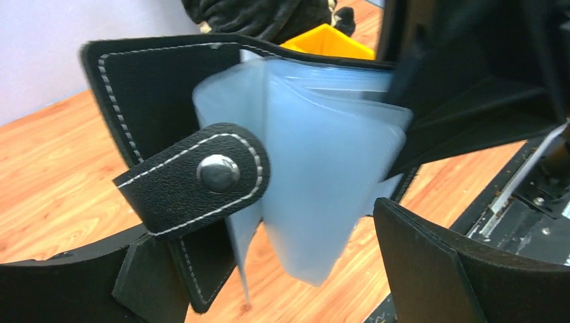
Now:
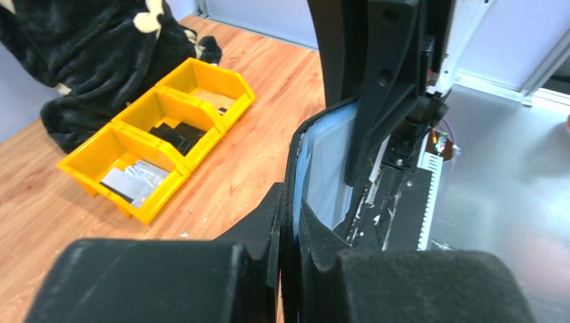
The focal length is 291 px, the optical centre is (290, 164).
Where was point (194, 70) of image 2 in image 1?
[325, 37]
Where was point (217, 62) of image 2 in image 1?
[349, 36]
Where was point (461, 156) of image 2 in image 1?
out of view
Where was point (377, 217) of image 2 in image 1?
hidden
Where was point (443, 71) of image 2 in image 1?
out of view
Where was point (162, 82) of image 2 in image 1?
[293, 41]
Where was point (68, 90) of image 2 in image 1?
[209, 29]
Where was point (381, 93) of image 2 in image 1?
moved
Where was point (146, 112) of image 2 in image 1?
hidden
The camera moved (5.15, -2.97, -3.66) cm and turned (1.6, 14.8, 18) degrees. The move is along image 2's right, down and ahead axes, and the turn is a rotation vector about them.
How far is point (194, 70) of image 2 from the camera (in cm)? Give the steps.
In image 1: (325, 37)
Lens distortion: small
Corrected for the turn = (325, 37) rotated by (-1.6, -14.8, -18) degrees = (210, 51)
Shift in y = 51 − 70 = -19 px
Pixels from centre = 51 − 164 = -113 px
Depth = (focal length × move down − pixels from centre × move ahead) / shift = (291 × (-2.97) − (-113) × (-3.66)) / (-19) = (-864.27 − 413.58) / (-19) = -1277.85 / (-19) = 67.3 cm
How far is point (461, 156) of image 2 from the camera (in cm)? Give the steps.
In image 1: out of view, so can't triangulate
Depth by eye ≈ 62.2 cm
